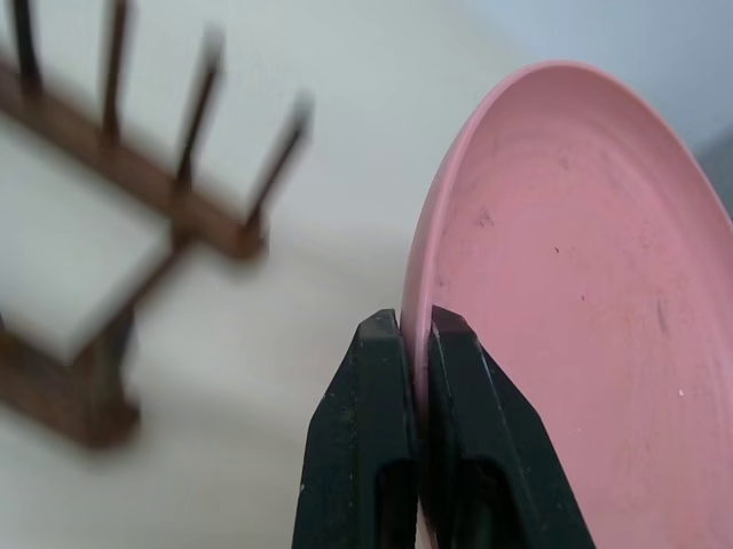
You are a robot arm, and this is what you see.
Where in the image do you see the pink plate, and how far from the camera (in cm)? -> (573, 299), 15.5 cm
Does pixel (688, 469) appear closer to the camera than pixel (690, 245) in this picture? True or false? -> true
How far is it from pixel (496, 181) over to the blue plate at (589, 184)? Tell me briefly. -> I can't spot any blue plate.
